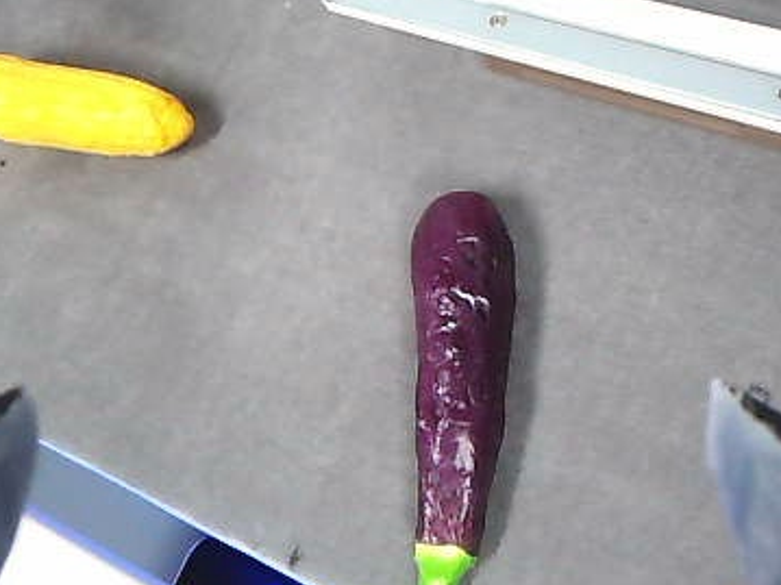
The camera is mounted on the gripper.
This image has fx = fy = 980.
The width across the eggplant works out to 3.6 cm.
The picture puts the eggplant at a depth of 38.7 cm.
The real-world distance between the corn cob at pixel (72, 107) and the eggplant at pixel (457, 381) is approximately 23.6 cm.
The corn cob sits 47.9 cm from the camera.
At its longest, the eggplant measures roughly 15.8 cm.
